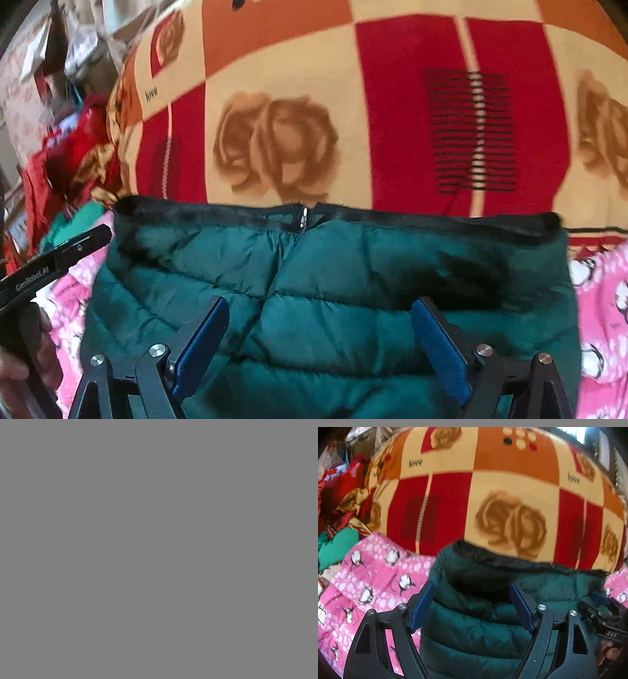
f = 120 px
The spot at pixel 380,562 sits two hundred fifty-eight millimetres from the camera.
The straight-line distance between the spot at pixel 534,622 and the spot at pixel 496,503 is two hundred eighty-one millimetres.
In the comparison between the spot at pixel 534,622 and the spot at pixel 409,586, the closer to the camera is the spot at pixel 534,622.
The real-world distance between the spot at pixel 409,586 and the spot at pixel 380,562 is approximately one hundred twenty-four millimetres.
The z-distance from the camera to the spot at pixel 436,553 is three hundred twenty-one millimetres.
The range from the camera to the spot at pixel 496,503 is two hundred eighty-one millimetres.
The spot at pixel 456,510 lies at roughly three hundred millimetres from the camera.
